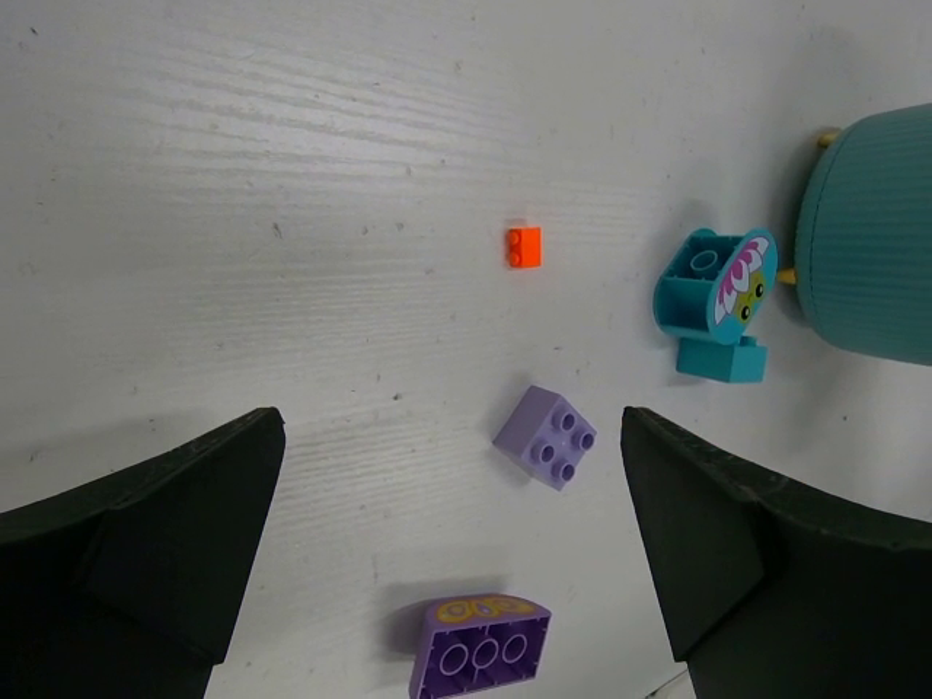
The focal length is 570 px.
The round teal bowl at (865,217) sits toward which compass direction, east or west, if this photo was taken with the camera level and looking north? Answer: east
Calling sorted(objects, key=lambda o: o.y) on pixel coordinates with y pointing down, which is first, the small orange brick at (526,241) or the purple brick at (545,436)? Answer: the small orange brick
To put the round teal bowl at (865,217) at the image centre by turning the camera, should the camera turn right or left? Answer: right
